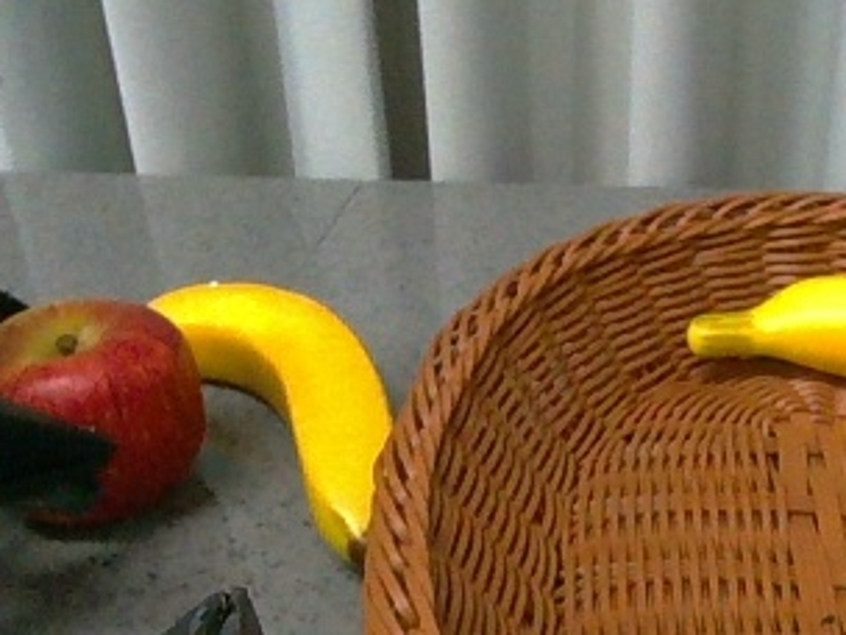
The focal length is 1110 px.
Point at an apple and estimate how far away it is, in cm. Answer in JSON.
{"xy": [104, 366], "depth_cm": 33.2}
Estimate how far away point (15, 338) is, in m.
0.340
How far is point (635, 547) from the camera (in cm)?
33.0
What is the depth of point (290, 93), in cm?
63.9
